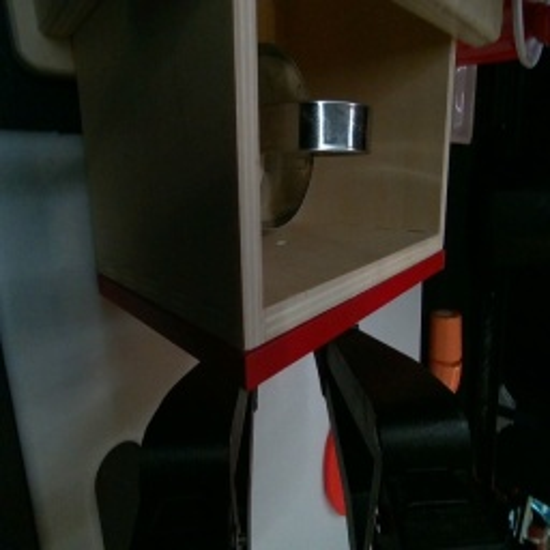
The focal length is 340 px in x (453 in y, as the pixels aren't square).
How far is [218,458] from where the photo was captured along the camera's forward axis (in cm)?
7.0

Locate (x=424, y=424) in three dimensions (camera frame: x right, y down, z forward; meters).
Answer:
(0.032, 0.024, 0.073)

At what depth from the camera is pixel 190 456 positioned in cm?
7.0

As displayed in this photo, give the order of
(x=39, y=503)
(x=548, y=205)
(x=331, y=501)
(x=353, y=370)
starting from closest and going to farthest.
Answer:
1. (x=353, y=370)
2. (x=39, y=503)
3. (x=331, y=501)
4. (x=548, y=205)

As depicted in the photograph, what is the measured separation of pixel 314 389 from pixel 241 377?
14.9 centimetres

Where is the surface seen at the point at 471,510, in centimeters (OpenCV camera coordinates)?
(3.9, 3.5, 6.6)

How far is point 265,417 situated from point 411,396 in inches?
4.67

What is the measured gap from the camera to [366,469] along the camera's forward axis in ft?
0.345

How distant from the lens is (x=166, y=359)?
0.498ft

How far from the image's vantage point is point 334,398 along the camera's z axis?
0.120 metres

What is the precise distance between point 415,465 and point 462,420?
0.043 feet

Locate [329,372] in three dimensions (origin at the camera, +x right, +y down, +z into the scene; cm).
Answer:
(2.0, 2.6, 12.0)

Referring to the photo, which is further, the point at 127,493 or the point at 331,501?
the point at 331,501

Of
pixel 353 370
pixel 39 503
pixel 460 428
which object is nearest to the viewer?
pixel 460 428

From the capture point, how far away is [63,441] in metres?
0.127

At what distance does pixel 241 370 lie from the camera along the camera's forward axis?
2.81 inches

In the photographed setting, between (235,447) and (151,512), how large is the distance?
0.023m

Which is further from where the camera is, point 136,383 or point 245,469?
point 136,383

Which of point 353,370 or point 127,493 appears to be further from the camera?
point 127,493

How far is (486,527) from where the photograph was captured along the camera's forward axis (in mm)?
64

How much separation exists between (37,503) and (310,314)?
0.120 meters

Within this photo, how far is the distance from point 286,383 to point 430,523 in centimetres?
13.1

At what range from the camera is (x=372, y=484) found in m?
0.099
